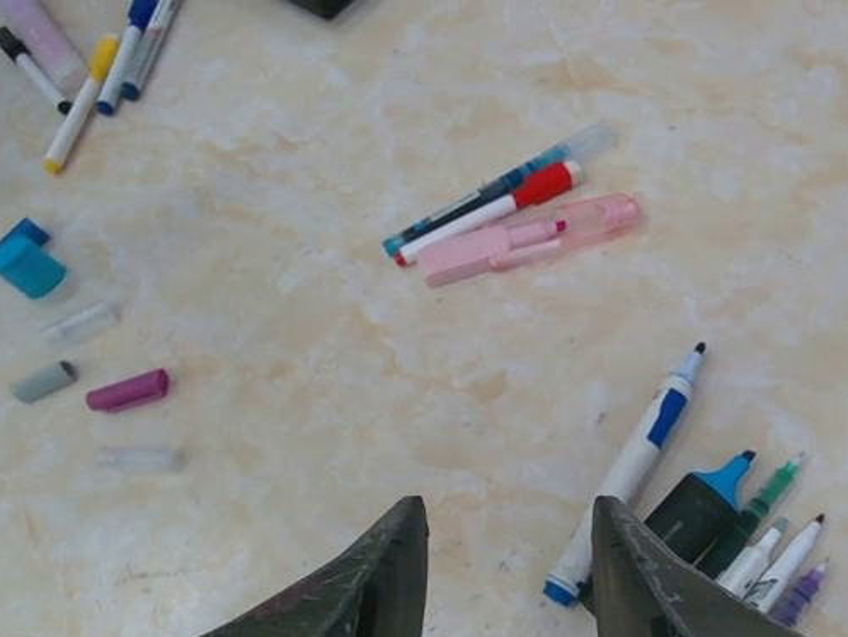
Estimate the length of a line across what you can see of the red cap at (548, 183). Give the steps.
Physical size ~ 3.9 cm
Edges: (515, 200), (579, 168)
Apparent size = sqrt((579 - 515)**2 + (200 - 168)**2) = 72 px
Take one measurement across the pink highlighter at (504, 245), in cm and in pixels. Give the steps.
Physical size ~ 11.6 cm
Edges: (424, 268), (639, 209)
Apparent size = sqrt((639 - 424)**2 + (268 - 209)**2) = 223 px
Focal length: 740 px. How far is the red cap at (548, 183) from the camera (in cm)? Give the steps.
Depth = focal length * physical size / apparent size = 740 * 3.9 / 72 = 40.1 cm
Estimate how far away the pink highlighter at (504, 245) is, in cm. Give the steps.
Depth = focal length * physical size / apparent size = 740 * 11.6 / 223 = 38.5 cm
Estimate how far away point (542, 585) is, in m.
0.323
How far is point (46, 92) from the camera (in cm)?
48.3
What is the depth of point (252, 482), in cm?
36.1
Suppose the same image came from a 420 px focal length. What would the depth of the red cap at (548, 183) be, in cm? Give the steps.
Depth = focal length * physical size / apparent size = 420 * 3.9 / 72 = 22.8 cm
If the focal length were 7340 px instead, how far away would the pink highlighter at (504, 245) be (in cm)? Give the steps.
Depth = focal length * physical size / apparent size = 7340 * 11.6 / 223 = 381.8 cm
